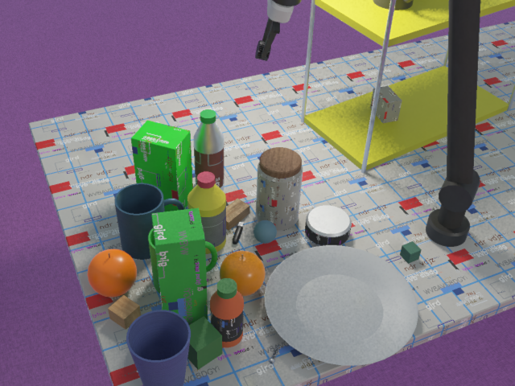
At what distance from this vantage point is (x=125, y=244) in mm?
1138

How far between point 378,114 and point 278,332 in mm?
664

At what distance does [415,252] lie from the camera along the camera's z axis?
115.0cm

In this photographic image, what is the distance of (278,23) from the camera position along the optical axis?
1083 mm

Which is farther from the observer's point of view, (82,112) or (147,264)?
(82,112)

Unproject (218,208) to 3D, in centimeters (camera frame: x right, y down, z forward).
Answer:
(-6.7, 2.7, 110.4)

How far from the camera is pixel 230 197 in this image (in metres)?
1.28

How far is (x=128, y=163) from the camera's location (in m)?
1.36

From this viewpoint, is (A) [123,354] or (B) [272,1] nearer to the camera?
(A) [123,354]

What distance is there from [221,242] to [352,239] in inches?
9.67

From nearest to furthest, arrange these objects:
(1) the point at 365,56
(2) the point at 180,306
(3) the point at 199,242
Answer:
1. (3) the point at 199,242
2. (2) the point at 180,306
3. (1) the point at 365,56

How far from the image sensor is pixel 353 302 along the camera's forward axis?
3.559 feet

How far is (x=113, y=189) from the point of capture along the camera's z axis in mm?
1293

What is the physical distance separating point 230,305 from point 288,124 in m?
0.63

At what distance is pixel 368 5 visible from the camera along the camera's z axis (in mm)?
1268

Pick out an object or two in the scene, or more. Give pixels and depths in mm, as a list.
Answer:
- block (203, 342): 963 mm
- cube (410, 252): 1150 mm

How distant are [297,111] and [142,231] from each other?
22.55 inches

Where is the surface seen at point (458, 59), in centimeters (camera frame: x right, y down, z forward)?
(30.8, -20.4, 98.7)
